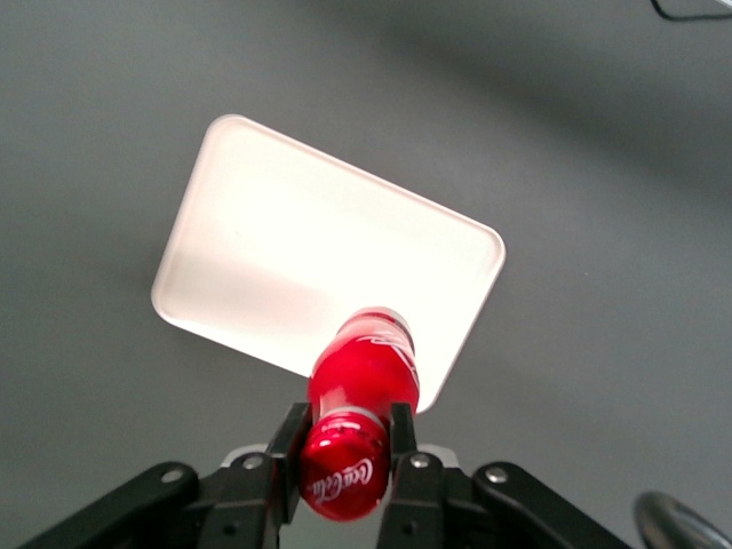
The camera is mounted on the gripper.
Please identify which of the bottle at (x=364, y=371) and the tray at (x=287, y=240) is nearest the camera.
bottle
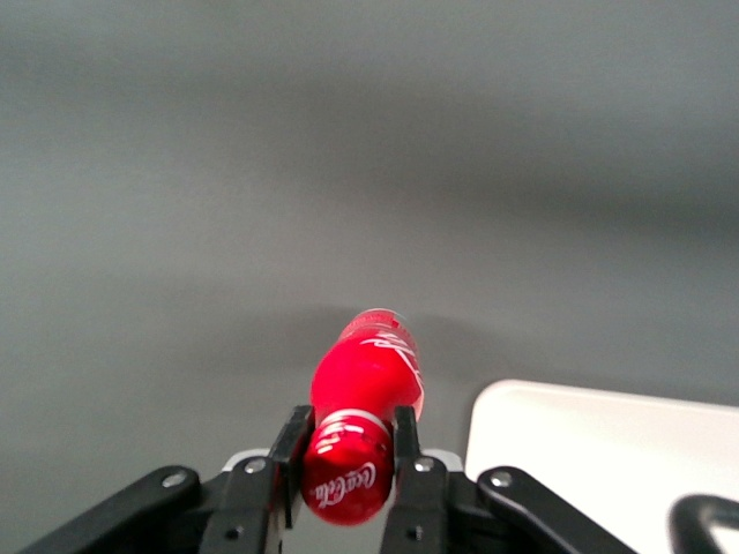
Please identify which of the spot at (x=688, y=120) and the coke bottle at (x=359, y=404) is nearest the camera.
coke bottle at (x=359, y=404)
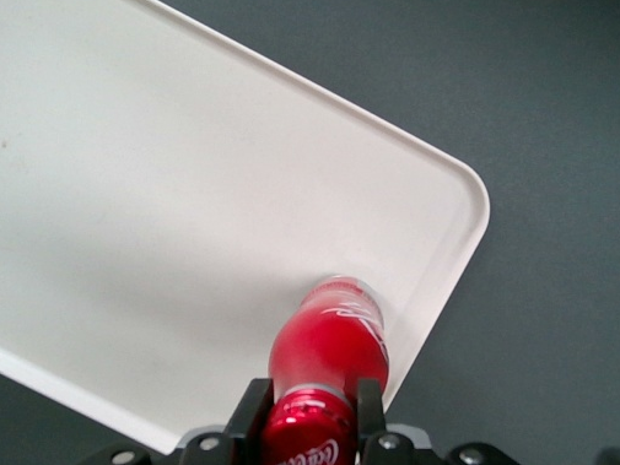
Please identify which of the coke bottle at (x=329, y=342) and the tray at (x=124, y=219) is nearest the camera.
coke bottle
